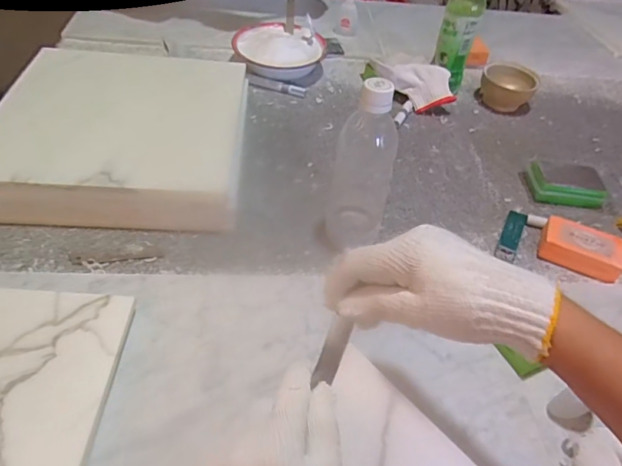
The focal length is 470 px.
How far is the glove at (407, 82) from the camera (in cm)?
80.1
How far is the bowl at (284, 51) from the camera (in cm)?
83.8
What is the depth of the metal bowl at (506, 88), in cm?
84.2
